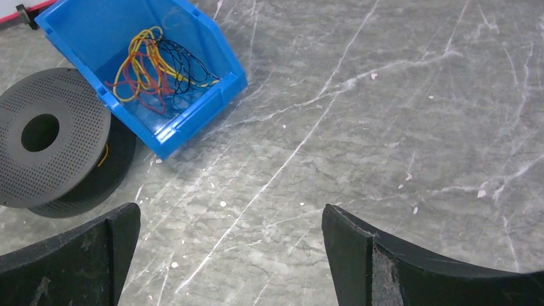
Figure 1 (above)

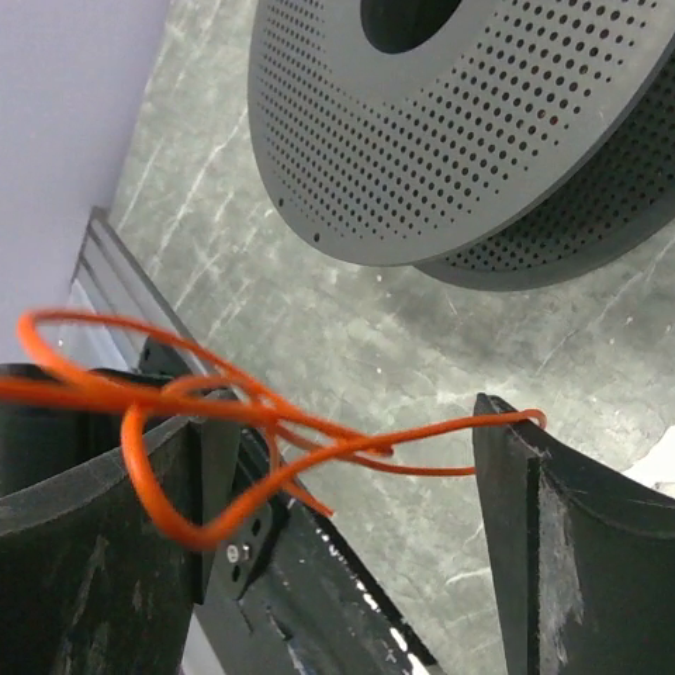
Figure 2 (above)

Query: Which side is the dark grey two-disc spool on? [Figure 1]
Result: Left
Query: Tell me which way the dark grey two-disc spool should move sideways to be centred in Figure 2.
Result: Left
